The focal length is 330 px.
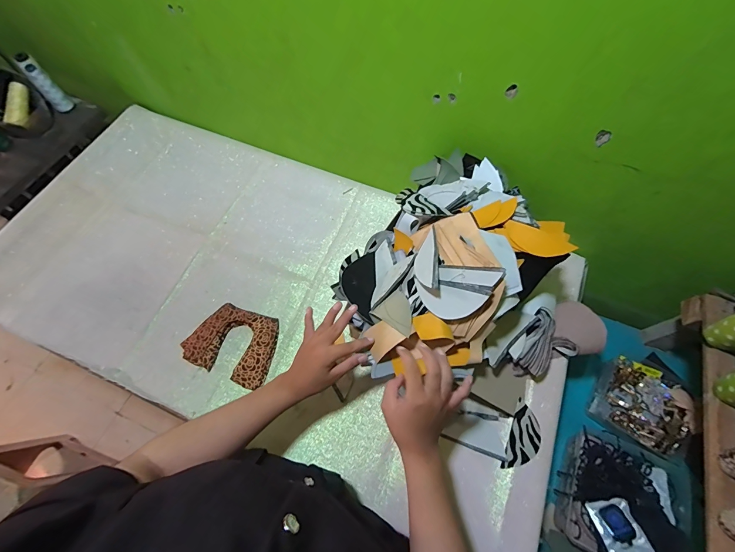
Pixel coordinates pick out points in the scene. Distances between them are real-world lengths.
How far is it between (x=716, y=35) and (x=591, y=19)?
0.404ft

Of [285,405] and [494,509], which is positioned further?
[494,509]

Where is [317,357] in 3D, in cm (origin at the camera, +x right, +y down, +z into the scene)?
(-7.0, 11.3, 46.5)

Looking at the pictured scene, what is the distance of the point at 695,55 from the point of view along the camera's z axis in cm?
37.5

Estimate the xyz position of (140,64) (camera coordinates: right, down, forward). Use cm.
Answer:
(-55.8, -51.9, 82.0)

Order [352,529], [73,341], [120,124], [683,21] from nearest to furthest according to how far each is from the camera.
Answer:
[352,529] < [683,21] < [73,341] < [120,124]

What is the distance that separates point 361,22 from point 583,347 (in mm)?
637

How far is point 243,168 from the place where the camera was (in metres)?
0.83

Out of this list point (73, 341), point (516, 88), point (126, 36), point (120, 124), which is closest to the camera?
point (516, 88)

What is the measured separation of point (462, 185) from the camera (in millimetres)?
571

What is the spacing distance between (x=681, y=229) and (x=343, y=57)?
639 mm

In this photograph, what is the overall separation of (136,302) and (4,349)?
112.3cm

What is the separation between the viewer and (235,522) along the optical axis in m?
0.24

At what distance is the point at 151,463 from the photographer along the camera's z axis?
0.36 metres

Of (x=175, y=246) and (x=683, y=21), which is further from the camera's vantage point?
(x=175, y=246)

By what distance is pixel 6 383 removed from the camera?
123.0 cm

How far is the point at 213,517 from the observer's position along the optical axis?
0.24m

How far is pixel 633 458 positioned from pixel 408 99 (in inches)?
30.63

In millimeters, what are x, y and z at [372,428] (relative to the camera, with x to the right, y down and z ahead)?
(9, 265, 580)

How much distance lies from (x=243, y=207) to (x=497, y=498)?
0.76 m

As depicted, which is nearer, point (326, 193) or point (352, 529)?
point (352, 529)

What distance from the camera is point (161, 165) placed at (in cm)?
83.1

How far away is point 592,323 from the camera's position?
23.13 inches
